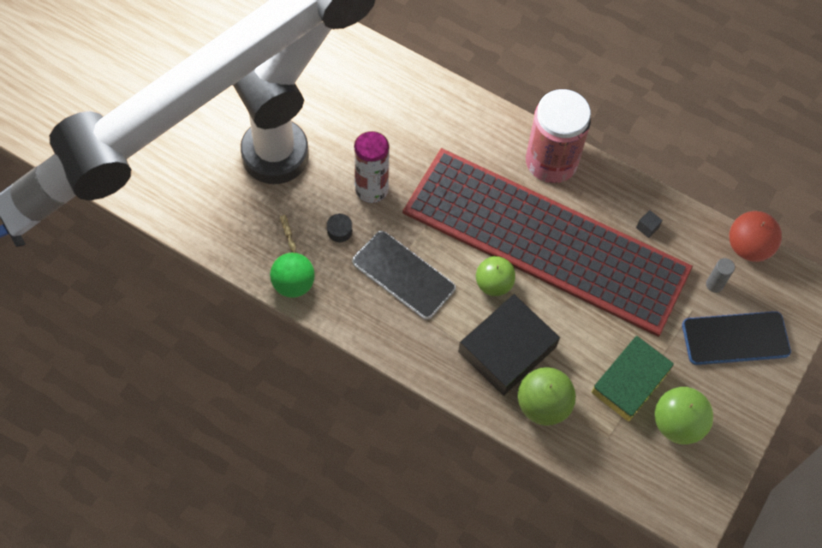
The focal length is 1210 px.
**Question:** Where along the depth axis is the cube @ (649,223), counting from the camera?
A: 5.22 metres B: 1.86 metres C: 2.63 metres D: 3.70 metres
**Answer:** B: 1.86 metres

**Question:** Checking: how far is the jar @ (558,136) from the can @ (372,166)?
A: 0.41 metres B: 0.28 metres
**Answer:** B: 0.28 metres

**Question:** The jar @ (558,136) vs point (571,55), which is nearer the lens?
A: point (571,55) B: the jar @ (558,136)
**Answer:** B: the jar @ (558,136)

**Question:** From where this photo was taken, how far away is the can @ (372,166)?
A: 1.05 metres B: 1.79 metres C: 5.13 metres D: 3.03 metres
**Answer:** B: 1.79 metres

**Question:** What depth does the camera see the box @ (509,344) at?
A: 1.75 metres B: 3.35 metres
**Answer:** A: 1.75 metres

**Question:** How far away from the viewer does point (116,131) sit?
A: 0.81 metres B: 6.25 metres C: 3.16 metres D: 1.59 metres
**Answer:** D: 1.59 metres

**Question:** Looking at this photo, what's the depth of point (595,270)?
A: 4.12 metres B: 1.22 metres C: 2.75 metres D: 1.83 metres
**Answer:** D: 1.83 metres

